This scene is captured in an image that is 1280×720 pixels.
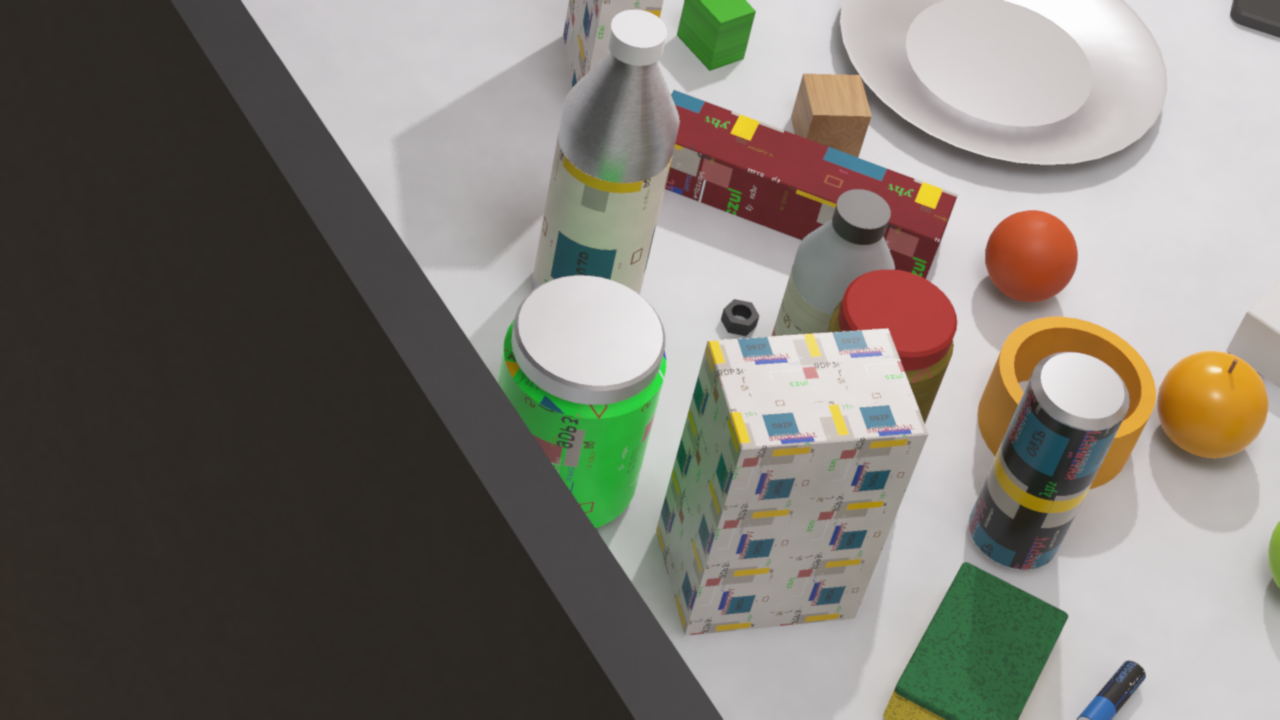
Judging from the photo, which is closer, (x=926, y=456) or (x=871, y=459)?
(x=871, y=459)

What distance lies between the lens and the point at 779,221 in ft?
4.665

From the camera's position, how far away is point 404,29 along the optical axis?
1.498 metres

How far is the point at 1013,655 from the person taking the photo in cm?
120.4

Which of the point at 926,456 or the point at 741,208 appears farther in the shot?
the point at 741,208

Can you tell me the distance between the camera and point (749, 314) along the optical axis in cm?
137.1

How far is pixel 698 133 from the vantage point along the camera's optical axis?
1.416 m

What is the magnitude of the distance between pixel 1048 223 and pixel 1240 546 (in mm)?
225

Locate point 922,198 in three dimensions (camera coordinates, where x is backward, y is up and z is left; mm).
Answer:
(-1410, 100, -174)

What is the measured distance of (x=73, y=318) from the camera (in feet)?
3.062

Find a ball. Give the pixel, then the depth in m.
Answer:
(1031, 256), 1.381 m

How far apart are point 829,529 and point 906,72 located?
47.0 centimetres

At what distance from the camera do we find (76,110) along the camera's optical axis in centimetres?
83.2

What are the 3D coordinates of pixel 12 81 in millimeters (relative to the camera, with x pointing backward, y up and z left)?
(-901, 110, 247)

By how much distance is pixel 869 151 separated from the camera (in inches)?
58.70

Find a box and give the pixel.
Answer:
(787, 479)

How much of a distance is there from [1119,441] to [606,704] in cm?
78.4

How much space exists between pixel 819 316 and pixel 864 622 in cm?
17.2
